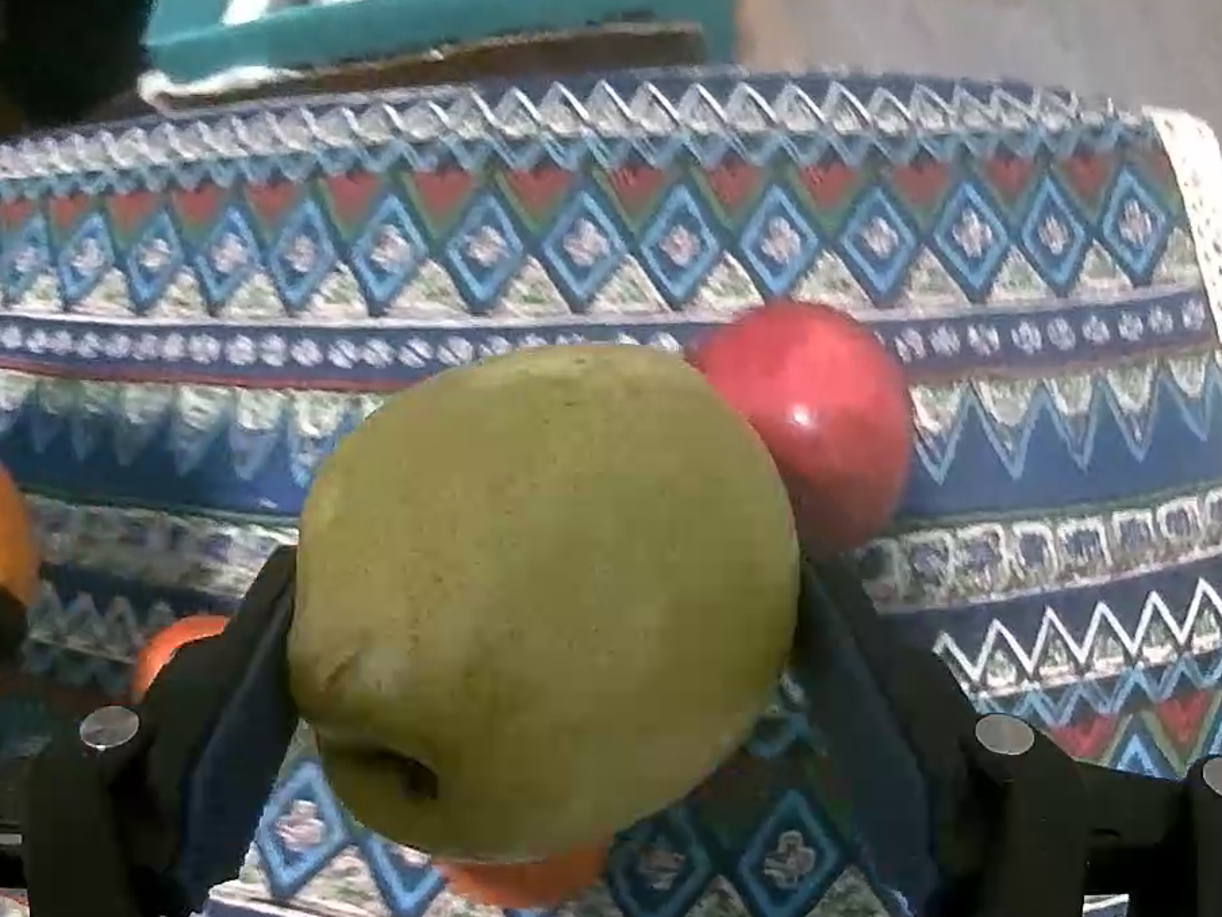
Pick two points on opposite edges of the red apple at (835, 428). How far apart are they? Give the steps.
Actual size: about 6.6 cm
Edges: (763, 307), (890, 521)
Size in pixels = sqrt((890 - 763)^2 + (521 - 307)^2) = 249 px
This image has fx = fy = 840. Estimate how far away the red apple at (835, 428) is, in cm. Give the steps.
Depth = focal length * actual size / size in pixels = 840 * 6.6 / 249 = 22.3 cm
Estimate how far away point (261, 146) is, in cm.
32.5
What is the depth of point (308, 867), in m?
0.208
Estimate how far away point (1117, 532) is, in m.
0.220
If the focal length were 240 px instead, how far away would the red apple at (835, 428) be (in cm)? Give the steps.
Depth = focal length * actual size / size in pixels = 240 * 6.6 / 249 = 6.4 cm
